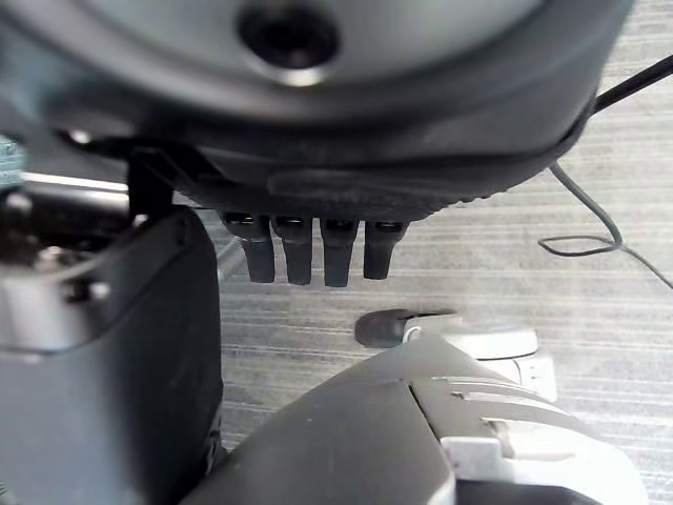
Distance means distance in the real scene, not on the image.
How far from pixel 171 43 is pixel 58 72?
1.6 centimetres

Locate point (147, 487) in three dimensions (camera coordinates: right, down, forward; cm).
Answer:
(-3.6, 4.2, 6.0)

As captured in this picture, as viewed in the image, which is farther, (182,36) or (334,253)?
(334,253)

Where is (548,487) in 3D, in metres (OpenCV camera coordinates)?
(0.047, 0.049, 0.069)

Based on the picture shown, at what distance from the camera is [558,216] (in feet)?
1.839

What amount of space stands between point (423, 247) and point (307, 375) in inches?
13.99

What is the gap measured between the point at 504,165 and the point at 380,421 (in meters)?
0.065

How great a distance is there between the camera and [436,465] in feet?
0.208

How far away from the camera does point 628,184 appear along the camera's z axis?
54.0 centimetres

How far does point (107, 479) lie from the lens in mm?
57

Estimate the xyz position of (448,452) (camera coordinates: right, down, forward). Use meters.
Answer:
(0.024, 0.040, 0.067)

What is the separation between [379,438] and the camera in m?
0.073

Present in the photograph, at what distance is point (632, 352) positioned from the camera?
0.534 m

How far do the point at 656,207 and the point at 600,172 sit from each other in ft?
0.347

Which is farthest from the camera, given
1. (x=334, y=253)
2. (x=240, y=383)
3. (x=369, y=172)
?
(x=240, y=383)

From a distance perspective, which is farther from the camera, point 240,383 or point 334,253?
point 240,383

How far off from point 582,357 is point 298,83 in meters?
0.694

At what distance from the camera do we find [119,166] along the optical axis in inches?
2.17

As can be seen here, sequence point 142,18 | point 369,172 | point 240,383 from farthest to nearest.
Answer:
point 240,383
point 369,172
point 142,18

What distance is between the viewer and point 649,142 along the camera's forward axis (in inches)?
21.05

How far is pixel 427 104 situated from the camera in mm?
53

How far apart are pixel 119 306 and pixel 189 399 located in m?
0.029

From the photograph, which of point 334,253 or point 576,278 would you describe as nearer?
point 334,253
